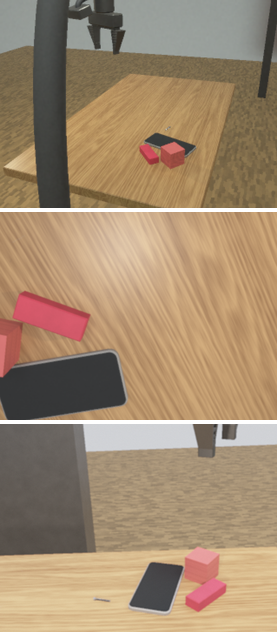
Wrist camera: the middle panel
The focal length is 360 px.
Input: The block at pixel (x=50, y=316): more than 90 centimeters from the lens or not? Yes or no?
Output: No
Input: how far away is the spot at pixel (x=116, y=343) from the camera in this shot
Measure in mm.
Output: About 426 millimeters
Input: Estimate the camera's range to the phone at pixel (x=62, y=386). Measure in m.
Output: About 0.435 meters
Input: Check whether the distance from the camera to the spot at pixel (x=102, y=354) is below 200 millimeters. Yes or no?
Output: No
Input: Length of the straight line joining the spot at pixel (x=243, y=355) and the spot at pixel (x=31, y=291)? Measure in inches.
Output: About 10.2 inches
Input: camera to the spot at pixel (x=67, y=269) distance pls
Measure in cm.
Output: About 40.5 centimeters
